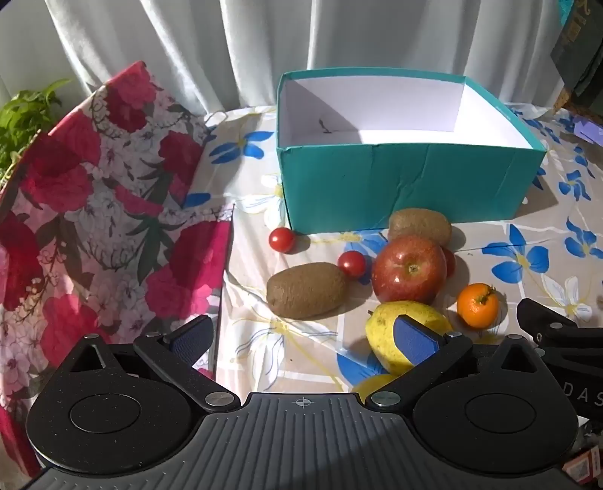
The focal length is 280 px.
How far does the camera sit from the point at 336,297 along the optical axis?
0.227 metres

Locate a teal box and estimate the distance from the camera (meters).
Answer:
(407, 185), 0.245 meters

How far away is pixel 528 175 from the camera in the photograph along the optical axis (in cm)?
22.5

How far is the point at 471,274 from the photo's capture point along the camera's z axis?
25.2 centimetres

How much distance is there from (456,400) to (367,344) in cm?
18.1

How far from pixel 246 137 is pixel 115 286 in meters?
0.306

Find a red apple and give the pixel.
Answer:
[408, 270]

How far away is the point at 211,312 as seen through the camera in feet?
0.831

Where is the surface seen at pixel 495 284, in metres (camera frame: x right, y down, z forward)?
(0.200, 0.037, 0.241)

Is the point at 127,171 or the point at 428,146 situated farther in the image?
the point at 127,171

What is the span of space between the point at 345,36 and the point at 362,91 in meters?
0.145

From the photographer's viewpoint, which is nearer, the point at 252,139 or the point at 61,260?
the point at 61,260

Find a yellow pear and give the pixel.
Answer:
(388, 336)

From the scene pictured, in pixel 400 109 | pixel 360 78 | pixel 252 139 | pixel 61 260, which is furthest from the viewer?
pixel 252 139

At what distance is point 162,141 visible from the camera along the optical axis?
339mm

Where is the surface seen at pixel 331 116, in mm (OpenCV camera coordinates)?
(46, -202, 396)

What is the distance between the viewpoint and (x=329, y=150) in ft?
0.705

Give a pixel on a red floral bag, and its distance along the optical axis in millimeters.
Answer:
[98,210], 243 millimeters

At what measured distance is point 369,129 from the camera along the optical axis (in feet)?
1.350

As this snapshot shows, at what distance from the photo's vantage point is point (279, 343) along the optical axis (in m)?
0.232

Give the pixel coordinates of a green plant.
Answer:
(22,117)

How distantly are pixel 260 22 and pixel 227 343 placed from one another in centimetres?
46.8

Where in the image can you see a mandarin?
(478, 305)
